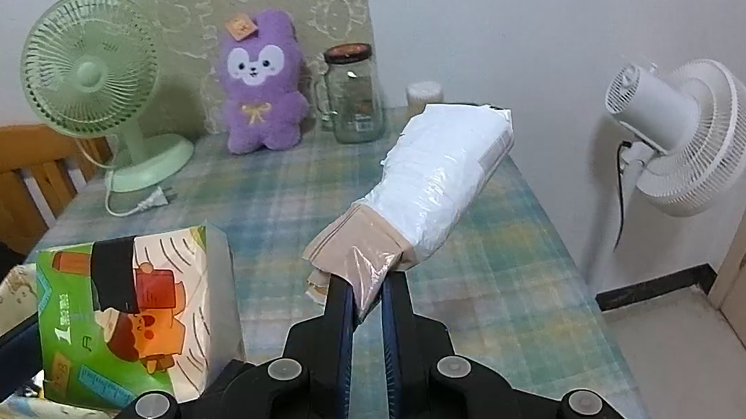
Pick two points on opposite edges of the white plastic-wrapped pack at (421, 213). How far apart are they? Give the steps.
Physical span ~ 2.9 cm
Endpoints: (379, 179), (448, 235)
Span in the image = sqrt((448 - 379)**2 + (235 - 179)**2) = 89 px
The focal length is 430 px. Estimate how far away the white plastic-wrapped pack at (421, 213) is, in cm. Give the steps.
Distance = focal length * physical span / span in the image = 430 * 2.9 / 89 = 14.0 cm
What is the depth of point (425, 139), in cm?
14.9
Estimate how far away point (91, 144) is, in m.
0.711
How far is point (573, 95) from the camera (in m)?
0.736
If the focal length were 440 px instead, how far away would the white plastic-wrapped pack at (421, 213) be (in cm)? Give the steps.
Distance = focal length * physical span / span in the image = 440 * 2.9 / 89 = 14.3 cm
